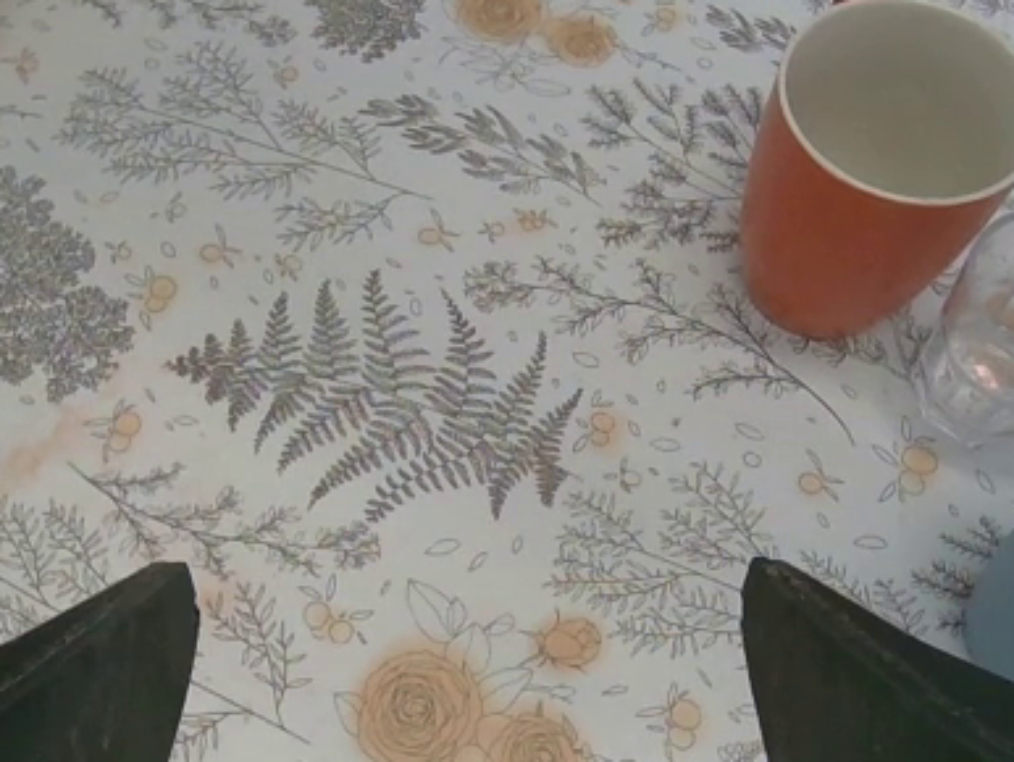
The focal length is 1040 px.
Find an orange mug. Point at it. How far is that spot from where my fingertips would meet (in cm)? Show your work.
Where the fingertips would meet: pixel (466, 586), depth ~ 14.9 cm
Orange mug: pixel (899, 132), depth ~ 35.4 cm
Forward = object depth - fingertip depth = 35.4 - 14.9 = 20.5 cm
Right of the fingertips ~ 14.7 cm
Down from the fingertips ~ -13.0 cm
Distance = sqrt(forward**2 + right**2 + down**2) = sqrt(20.5**2 + 14.7**2 + (-13.0)**2) = 28.4 cm
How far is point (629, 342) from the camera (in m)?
0.398
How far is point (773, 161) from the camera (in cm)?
32.7
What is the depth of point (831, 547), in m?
0.364
